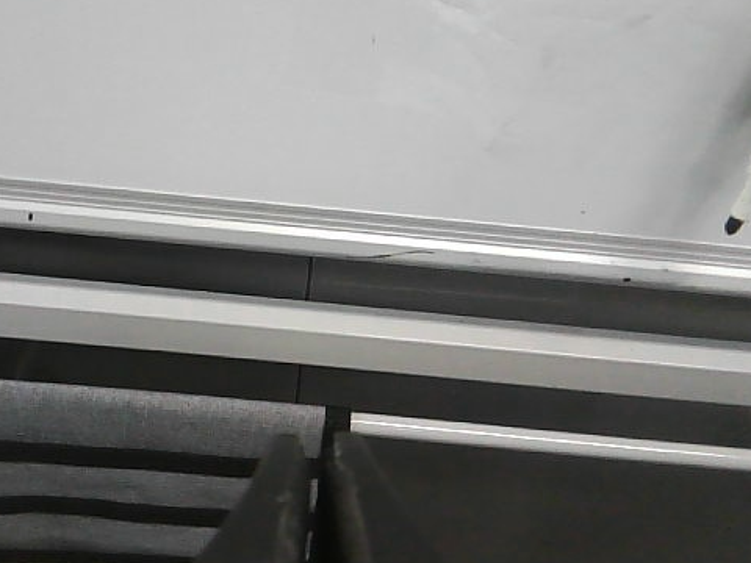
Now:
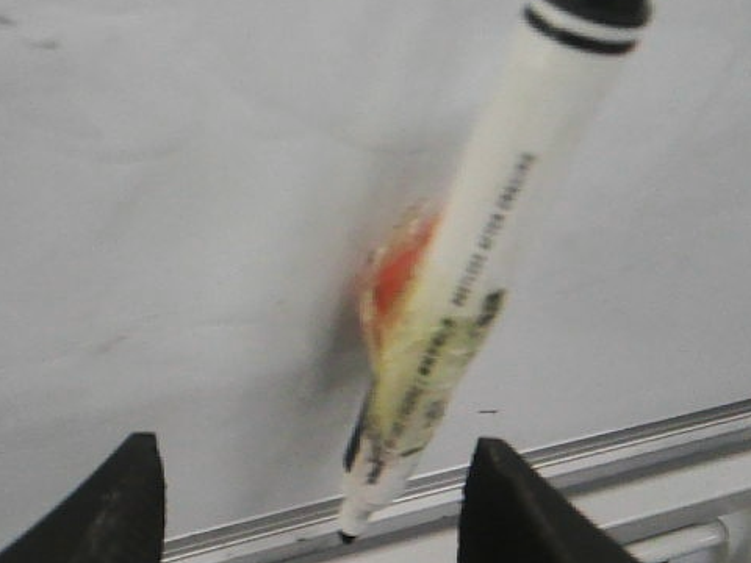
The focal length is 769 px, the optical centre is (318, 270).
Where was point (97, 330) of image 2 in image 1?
[632, 8]
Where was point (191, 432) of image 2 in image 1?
[639, 127]
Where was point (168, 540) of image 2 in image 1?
[575, 233]
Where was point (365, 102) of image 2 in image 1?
out of view
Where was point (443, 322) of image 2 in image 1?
out of view
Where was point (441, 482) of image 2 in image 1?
out of view
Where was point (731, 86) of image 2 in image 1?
out of view
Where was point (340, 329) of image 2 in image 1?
out of view
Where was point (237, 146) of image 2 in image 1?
out of view
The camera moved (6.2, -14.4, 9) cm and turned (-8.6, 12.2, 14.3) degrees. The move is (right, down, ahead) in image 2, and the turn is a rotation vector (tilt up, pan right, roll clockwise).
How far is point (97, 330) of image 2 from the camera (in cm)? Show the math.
Match in image 1: (632, 8)
Lens distortion: small
Corrected for the turn = (632, 8) rotated by (8.6, -12.2, -14.3) degrees = (382, -162)
Disparity in y = -162 − 330 = -492 px
Pixels from centre = -162 − 270 = -432 px
Depth = (focal length × move down − pixels from centre × move ahead) ÷ disparity = (769 × (-14.4) − (-432) × 9) ÷ (-492) = (-11073.6 − (-3888)) ÷ (-492) = -7185.6 ÷ (-492) = 14.6 cm
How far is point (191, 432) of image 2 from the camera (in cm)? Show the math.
Match in image 1: (639, 127)
Lens distortion: small
Corrected for the turn = (639, 127) rotated by (8.6, -12.2, -14.3) degrees = (414, -39)
Disparity in y = -39 − 432 = -471 px
Pixels from centre = -39 − 270 = -309 px
Depth = (focal length × move down − pixels from centre × move ahead) ÷ disparity = (769 × (-14.4) − (-309) × 9) ÷ (-471) = (-11073.6 − (-2781)) ÷ (-471) = -8292.6 ÷ (-471) = 17.6 cm
